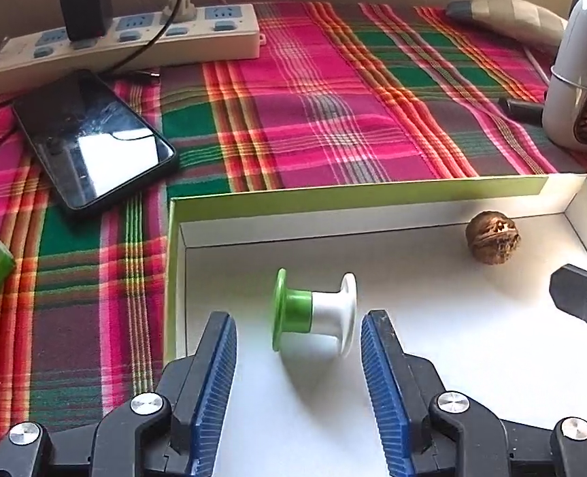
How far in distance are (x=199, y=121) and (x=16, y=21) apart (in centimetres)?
33.5

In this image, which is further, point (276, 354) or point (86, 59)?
point (86, 59)

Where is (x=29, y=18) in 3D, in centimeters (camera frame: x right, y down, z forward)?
(-31.6, -25.6, 37.5)

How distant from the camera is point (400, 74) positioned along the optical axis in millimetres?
336

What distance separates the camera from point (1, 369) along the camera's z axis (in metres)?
0.156

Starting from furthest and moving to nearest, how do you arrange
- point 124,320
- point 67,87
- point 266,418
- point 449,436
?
point 67,87
point 124,320
point 266,418
point 449,436

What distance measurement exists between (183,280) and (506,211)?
18.1 centimetres

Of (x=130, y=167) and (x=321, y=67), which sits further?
(x=321, y=67)

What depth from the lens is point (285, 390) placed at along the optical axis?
164 mm

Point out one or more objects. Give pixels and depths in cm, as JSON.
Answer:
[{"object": "white box", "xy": [441, 205], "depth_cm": 20.9}]

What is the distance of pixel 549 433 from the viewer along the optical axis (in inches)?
2.75

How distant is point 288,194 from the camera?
0.617 ft

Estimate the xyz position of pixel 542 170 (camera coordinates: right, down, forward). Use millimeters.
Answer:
(183, -48, 266)

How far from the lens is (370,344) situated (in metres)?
0.108

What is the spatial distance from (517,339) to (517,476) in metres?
0.134

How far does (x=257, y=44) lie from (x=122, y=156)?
16.4cm

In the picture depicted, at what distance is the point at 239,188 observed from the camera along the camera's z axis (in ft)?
0.773

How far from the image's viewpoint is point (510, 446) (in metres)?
0.069
